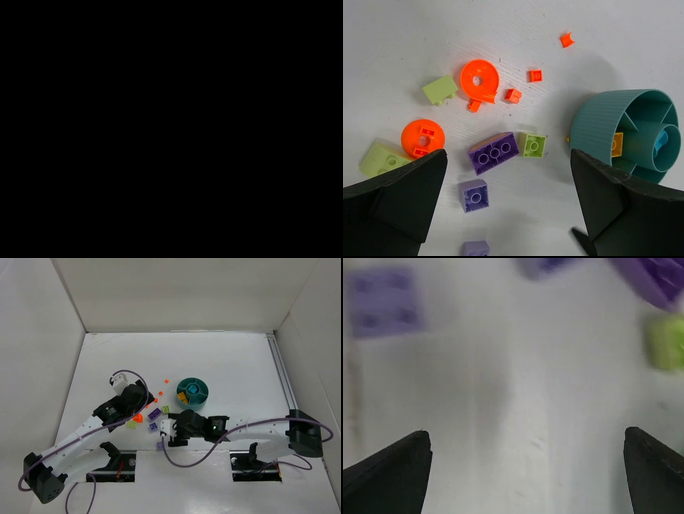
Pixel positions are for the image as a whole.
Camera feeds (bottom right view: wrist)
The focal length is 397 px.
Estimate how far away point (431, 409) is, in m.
0.214
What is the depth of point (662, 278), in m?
0.227
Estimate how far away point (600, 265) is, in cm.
23.7
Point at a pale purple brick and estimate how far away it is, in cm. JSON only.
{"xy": [381, 300], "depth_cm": 18.2}
